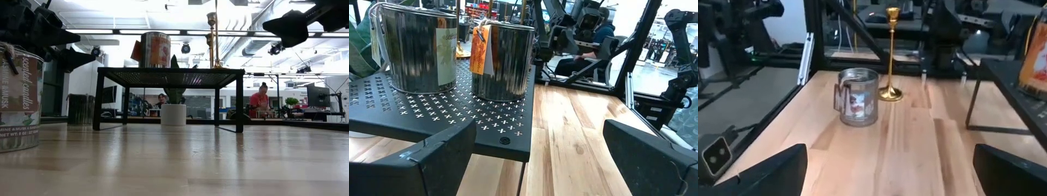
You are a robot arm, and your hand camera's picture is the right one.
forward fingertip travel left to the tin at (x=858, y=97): 31.4cm
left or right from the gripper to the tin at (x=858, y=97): Left
